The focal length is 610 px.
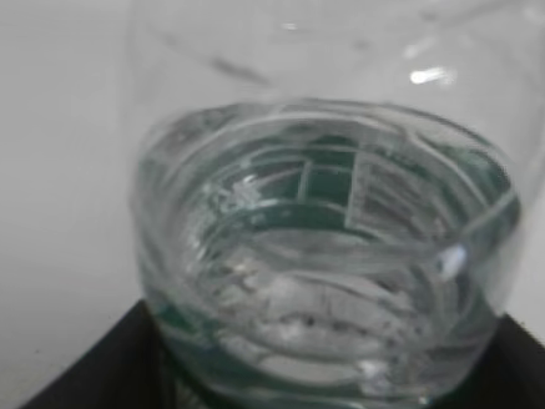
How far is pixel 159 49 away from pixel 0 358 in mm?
183

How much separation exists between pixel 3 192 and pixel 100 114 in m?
0.057

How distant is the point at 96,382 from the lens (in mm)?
91

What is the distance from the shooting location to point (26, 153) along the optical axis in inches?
9.62

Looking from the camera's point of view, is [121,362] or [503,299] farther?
[503,299]

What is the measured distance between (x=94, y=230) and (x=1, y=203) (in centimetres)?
3.8

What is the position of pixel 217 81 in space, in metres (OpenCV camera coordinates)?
(-0.026, -0.057, 0.284)

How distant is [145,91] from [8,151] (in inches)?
2.53

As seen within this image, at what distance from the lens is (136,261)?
0.196m

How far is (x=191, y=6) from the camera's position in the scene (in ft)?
1.145

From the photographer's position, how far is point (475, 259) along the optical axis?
0.190m

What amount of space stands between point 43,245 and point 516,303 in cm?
14.9

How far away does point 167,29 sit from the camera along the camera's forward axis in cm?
32.7

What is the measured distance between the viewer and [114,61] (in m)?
0.302

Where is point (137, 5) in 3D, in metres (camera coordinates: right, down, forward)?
(-0.078, -0.115, 0.353)

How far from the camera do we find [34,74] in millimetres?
293

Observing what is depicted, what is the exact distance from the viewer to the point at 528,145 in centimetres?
24.3

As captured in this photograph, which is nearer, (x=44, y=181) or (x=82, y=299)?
(x=82, y=299)

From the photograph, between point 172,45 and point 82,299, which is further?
point 172,45

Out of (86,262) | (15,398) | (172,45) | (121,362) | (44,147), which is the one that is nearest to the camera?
(121,362)

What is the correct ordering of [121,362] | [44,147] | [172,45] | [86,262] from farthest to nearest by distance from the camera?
1. [172,45]
2. [44,147]
3. [86,262]
4. [121,362]

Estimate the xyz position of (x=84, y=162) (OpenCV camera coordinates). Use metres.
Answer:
(-0.072, -0.016, 0.239)

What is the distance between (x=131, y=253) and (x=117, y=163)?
0.166 feet
